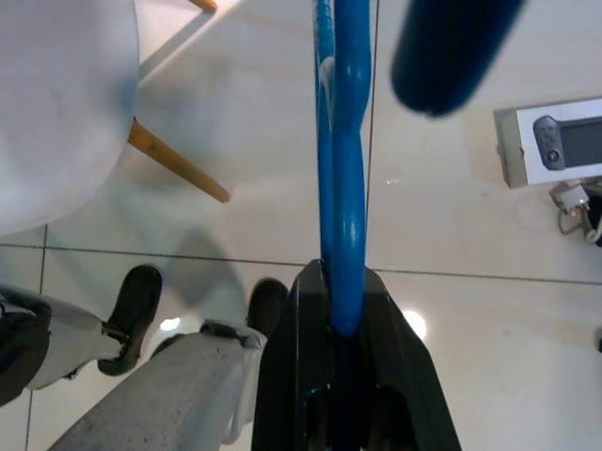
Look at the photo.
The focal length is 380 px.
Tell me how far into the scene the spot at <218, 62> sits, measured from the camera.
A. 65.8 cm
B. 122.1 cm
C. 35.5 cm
A.
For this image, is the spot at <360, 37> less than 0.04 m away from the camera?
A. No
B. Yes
A.
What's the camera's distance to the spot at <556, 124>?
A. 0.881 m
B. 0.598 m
B.
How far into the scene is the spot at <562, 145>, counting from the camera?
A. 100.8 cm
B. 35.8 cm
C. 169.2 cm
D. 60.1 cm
D.
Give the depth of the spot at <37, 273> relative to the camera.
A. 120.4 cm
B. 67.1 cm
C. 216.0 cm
B.
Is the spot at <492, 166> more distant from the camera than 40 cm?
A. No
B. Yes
B.
